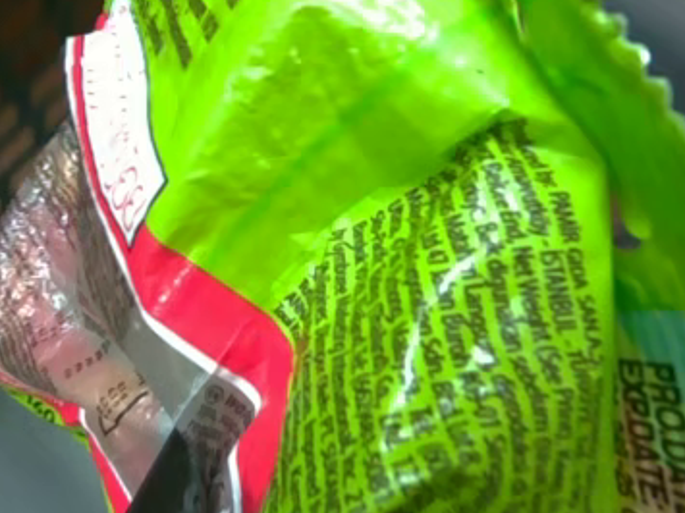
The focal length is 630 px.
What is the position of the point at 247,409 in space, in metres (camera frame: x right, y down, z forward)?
(-0.014, 0.023, 0.093)

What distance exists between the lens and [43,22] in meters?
0.240

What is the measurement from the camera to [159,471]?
0.241 ft

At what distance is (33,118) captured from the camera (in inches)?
10.95

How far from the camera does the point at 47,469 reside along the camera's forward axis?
1.133 ft

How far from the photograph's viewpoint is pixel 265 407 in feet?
0.303

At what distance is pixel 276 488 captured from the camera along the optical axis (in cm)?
7.1

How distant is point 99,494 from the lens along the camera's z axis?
34.1cm

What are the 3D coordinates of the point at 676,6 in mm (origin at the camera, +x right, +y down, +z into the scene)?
(229, -175, 468)

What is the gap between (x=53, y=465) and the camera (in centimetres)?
34.6

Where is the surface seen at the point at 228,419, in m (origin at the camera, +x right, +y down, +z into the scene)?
(-0.017, 0.024, 0.094)

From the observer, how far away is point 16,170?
0.955 feet
